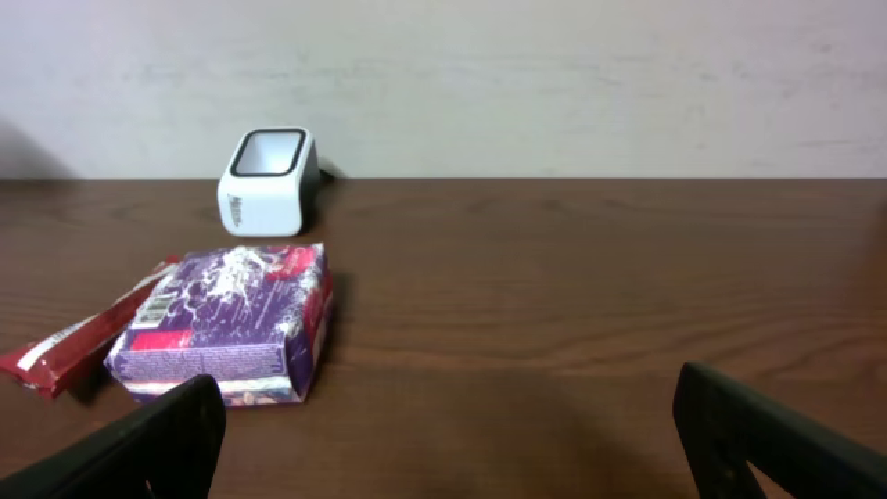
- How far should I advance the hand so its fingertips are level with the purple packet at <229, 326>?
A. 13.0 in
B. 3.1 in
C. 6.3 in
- C.
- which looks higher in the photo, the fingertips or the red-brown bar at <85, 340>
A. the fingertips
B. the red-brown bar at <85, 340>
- B.
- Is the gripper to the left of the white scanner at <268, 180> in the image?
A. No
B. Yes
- A.
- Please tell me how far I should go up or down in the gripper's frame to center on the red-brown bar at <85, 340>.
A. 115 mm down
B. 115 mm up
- A.
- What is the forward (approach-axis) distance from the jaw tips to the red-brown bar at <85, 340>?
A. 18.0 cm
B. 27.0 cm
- A.
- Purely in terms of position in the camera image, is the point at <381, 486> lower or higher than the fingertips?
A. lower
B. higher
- A.
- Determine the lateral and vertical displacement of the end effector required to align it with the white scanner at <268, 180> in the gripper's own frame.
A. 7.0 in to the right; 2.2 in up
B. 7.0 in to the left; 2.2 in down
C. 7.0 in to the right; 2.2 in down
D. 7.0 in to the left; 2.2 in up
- B.
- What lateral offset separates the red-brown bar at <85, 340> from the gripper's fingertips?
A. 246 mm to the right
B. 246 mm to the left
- B.
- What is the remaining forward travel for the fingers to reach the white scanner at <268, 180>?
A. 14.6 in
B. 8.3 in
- A.
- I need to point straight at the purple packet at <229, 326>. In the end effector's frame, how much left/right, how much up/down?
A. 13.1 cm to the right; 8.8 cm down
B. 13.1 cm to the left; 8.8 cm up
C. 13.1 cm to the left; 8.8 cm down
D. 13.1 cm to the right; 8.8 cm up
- C.
